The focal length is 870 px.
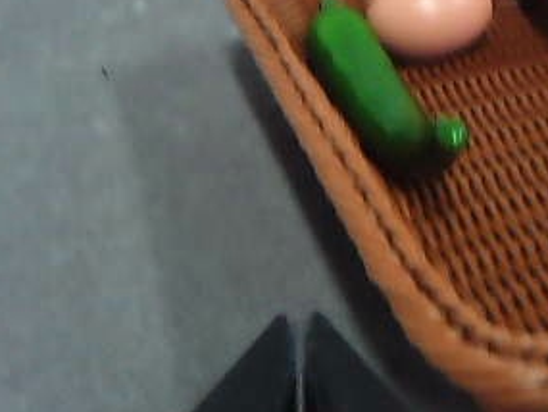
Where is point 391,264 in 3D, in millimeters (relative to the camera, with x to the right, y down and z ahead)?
(31, 15, 230)

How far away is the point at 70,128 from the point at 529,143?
222 mm

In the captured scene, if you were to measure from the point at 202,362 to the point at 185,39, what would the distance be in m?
0.25

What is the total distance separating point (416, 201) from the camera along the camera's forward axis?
336 mm

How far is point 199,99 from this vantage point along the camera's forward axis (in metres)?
0.44

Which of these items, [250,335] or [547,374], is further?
[250,335]

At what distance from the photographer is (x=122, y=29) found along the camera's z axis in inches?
20.45

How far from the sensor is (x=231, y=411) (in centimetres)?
9.5

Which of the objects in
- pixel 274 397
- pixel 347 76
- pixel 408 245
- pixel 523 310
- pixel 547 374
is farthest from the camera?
pixel 347 76

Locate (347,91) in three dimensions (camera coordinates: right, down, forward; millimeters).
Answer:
(31, -48, 361)

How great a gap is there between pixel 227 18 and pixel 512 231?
0.26 meters

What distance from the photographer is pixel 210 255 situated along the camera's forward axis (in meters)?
0.34

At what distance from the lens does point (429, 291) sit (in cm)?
22.1

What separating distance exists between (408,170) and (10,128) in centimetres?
21.6

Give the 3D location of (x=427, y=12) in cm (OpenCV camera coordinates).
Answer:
(7.0, -8.8, 39.1)

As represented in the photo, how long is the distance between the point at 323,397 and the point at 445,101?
0.996ft

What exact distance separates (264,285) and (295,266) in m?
0.01

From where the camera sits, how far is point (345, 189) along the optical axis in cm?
26.0

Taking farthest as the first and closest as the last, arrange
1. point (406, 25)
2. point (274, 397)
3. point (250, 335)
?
point (406, 25) → point (250, 335) → point (274, 397)

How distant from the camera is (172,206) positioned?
37.3 centimetres

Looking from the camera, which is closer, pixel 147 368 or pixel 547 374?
pixel 547 374

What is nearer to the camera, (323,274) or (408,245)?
(408,245)

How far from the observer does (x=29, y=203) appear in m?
0.39
